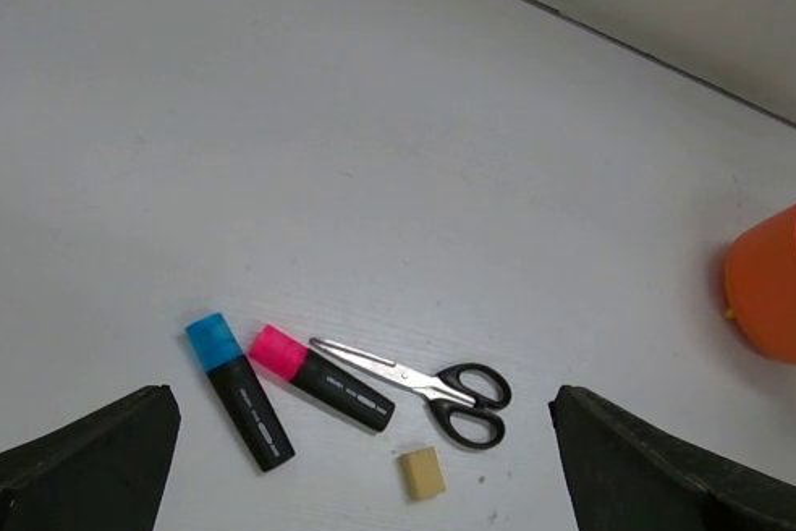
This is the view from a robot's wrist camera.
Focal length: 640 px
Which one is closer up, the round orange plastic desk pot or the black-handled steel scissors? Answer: black-handled steel scissors
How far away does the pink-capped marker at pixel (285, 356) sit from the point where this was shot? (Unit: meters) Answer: 0.409
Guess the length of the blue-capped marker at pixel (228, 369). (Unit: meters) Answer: 0.102
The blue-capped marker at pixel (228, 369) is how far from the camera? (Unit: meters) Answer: 0.393
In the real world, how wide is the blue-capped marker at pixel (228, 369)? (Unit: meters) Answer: 0.026
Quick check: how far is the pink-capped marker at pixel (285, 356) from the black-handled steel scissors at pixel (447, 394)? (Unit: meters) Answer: 0.125
